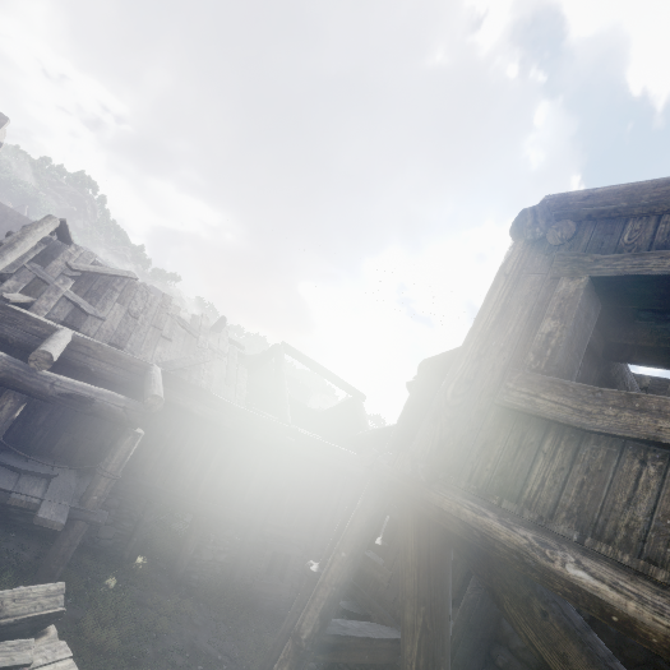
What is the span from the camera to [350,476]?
14653 mm

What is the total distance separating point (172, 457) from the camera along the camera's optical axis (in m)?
11.8

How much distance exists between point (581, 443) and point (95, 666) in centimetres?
933

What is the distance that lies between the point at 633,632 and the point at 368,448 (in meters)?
4.56

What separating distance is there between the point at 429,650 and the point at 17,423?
10716mm

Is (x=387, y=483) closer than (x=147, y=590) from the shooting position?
Yes

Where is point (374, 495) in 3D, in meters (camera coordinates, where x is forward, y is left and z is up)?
(6.12, -0.61, -2.46)

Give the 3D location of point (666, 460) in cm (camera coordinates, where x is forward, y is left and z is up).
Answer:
(223, -191, -72)

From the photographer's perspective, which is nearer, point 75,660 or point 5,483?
point 75,660

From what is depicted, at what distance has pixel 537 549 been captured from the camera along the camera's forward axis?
2323mm

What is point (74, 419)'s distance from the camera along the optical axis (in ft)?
34.9

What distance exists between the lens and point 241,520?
1260 centimetres

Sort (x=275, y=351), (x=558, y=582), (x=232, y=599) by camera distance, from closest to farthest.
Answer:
(x=558, y=582)
(x=232, y=599)
(x=275, y=351)

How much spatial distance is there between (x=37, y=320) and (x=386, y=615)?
10.4m

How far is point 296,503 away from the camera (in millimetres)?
13619

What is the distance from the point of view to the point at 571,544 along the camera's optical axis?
228 centimetres

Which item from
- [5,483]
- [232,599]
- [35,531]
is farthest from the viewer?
[232,599]

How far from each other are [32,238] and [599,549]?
15574mm

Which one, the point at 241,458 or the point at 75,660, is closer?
the point at 75,660

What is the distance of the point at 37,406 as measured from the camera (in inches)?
405

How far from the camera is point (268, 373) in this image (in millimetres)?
28610

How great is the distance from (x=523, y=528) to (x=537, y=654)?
1017mm

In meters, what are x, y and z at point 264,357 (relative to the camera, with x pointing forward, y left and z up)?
(18.94, 3.18, -1.09)
